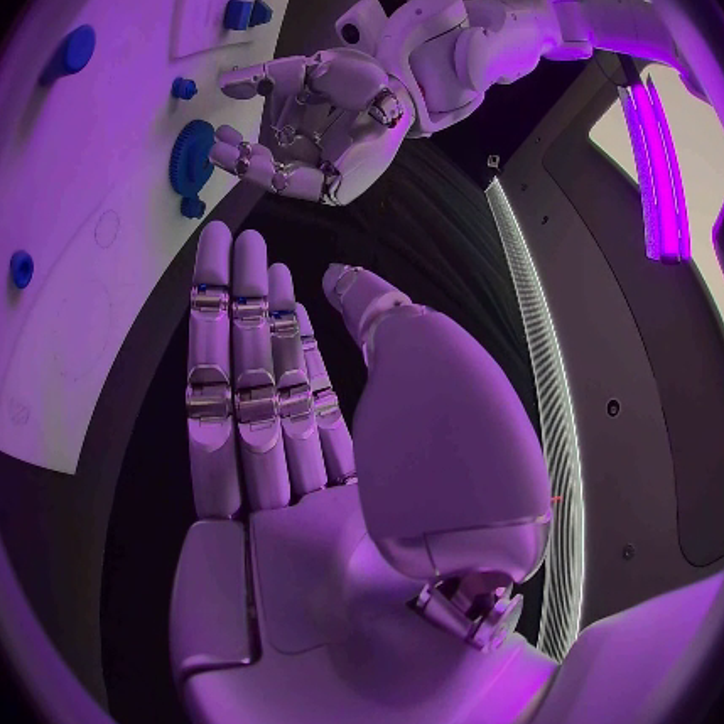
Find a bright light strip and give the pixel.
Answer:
(662, 149)

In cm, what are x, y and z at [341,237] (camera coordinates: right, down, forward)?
(-7.7, -37.5, 79.8)

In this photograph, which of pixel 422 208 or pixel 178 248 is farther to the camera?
pixel 422 208

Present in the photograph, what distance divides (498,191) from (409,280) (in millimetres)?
2391

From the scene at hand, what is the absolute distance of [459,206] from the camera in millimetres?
1691

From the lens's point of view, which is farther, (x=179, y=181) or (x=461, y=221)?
(x=461, y=221)

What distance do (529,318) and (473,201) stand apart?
1190 mm

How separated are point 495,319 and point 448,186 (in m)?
1.110

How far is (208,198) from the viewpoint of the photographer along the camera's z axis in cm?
21.2

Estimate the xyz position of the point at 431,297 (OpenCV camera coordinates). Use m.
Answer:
(0.324, -0.239, 1.014)

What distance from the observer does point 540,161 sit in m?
1.592

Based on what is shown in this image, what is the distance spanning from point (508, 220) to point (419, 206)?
5.132 feet

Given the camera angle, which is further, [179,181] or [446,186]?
[446,186]

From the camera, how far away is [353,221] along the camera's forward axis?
866mm

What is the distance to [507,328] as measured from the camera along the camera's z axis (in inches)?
56.64

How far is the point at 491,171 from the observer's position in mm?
2212

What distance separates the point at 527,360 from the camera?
4.953ft

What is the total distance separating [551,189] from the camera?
1466 millimetres
